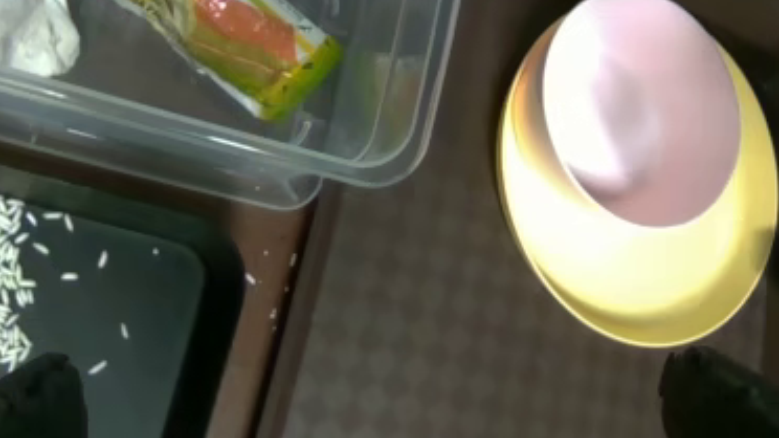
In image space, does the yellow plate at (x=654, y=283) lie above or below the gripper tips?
above

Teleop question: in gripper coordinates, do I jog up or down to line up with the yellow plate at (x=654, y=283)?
down

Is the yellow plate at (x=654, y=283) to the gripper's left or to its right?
right

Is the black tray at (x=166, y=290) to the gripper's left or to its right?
left

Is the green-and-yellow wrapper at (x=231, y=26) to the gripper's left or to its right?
left

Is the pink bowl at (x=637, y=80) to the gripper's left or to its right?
right

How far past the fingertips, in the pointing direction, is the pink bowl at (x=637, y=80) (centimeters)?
28.7 cm

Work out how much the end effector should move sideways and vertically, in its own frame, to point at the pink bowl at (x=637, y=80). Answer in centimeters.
right: 14.9 cm, then down: 6.2 cm

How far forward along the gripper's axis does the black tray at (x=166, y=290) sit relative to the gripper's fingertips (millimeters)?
160 mm

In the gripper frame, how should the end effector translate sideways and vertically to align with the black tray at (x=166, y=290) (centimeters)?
left: 8.6 cm, then down: 10.9 cm

